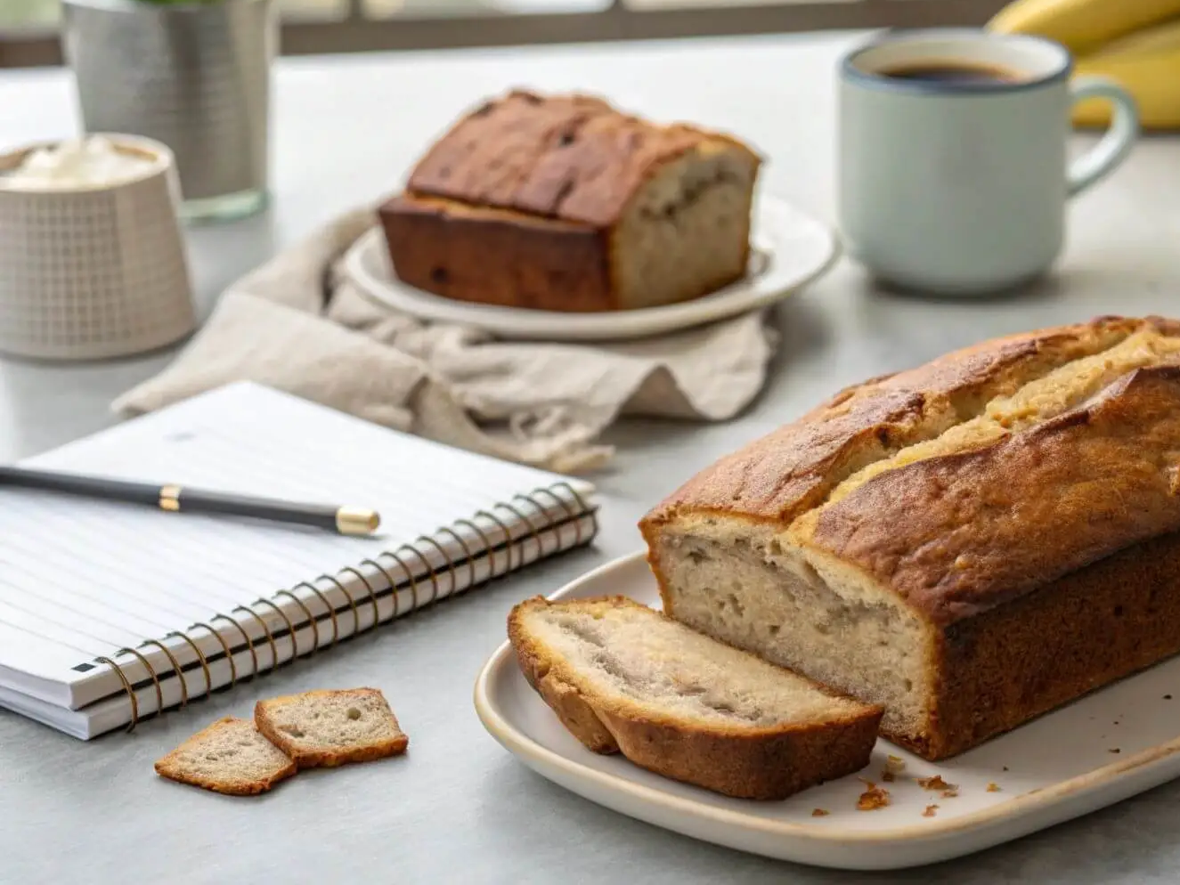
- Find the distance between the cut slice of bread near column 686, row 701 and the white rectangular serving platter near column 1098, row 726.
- 10.8 cm
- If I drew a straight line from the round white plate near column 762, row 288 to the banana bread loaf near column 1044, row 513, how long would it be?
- About 31.4 cm.
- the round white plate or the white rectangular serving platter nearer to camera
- That's the white rectangular serving platter.
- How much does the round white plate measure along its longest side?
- 16.6 cm end to end.
